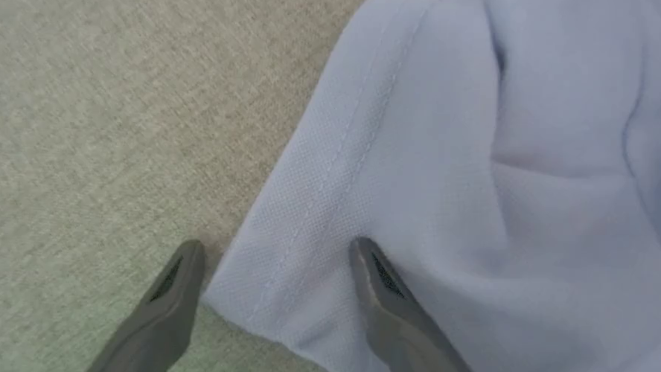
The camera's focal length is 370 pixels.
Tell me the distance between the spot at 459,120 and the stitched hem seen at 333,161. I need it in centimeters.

roughly 3.4 cm

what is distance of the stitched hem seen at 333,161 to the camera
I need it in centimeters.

roughly 10.0 cm

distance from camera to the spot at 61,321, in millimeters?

roughly 94 mm

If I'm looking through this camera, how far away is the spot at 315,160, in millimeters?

roughly 100 mm

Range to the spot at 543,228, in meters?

roughly 0.097 m

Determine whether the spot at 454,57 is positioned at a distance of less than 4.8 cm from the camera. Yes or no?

no

